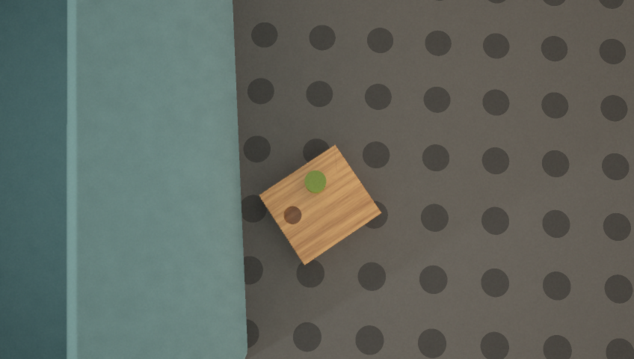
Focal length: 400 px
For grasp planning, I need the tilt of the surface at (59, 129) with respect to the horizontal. 0°.
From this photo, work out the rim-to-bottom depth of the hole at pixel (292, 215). 1.4 centimetres.
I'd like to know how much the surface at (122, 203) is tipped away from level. 90°.
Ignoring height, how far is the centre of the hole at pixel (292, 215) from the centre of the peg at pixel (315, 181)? 2.8 centimetres.
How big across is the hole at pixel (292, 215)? 1.3 centimetres.
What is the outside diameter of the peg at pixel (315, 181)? 1.5 centimetres.
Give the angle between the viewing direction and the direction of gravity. 6°.
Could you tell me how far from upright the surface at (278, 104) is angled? 90°.
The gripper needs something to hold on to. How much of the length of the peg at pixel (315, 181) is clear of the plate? 1.4 centimetres.
